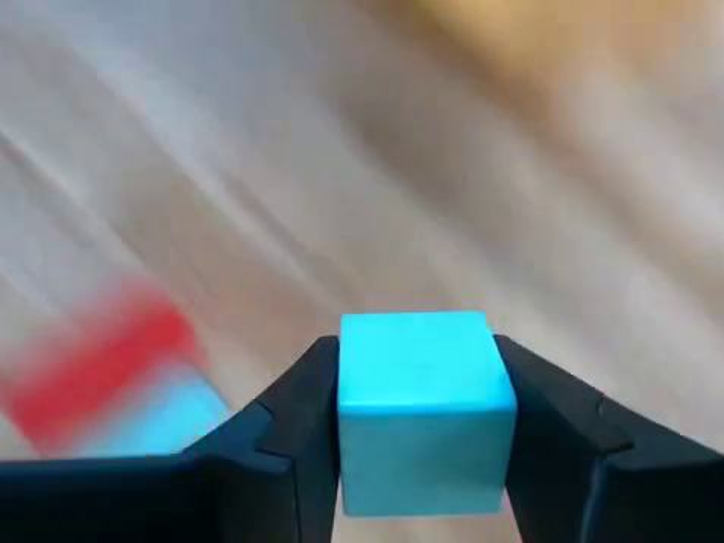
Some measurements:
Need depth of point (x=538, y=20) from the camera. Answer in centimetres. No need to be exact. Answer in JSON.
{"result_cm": 19}
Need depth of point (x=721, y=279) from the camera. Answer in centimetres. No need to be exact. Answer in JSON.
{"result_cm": 19}
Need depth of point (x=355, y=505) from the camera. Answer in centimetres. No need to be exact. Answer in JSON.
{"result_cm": 9}
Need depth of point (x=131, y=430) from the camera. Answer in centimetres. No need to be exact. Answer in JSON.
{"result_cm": 21}
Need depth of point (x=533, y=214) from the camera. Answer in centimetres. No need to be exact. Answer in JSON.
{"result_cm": 20}
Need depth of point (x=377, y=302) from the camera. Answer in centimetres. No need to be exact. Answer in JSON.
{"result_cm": 20}
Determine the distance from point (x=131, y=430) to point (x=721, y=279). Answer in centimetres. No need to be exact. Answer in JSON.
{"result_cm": 25}
